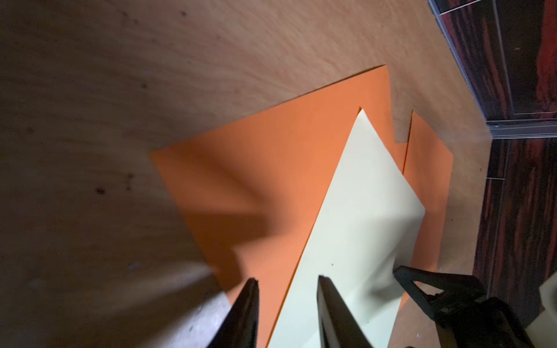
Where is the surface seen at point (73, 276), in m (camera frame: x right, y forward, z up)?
(-0.066, 0.065, -0.031)

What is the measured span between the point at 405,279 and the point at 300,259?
160 millimetres

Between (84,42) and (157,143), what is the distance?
0.109 ft

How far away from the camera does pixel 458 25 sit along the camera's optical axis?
0.929 feet

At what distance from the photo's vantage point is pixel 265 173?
0.344ft

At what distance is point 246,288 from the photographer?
0.08m

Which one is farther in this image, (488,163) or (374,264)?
(488,163)

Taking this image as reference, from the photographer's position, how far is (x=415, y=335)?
0.921 feet

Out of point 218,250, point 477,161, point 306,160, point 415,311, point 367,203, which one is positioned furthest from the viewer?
point 477,161

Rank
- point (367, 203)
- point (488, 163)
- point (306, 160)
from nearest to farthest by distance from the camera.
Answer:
point (306, 160)
point (367, 203)
point (488, 163)

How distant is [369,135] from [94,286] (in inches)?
7.09

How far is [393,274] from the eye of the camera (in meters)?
0.21

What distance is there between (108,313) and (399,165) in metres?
0.23

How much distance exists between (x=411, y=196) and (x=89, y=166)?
10.80 inches

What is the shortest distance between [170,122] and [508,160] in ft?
2.83

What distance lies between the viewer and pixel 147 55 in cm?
7.2

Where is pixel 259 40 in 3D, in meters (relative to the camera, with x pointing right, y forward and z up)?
(-0.009, 0.098, 0.061)

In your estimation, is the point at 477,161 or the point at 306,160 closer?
the point at 306,160

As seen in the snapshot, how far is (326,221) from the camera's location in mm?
138

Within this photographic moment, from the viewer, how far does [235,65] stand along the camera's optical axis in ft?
0.30

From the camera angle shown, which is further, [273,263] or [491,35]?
[491,35]

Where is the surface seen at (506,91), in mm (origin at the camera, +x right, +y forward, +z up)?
(501, 412, 171)

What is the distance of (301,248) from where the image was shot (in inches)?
4.92
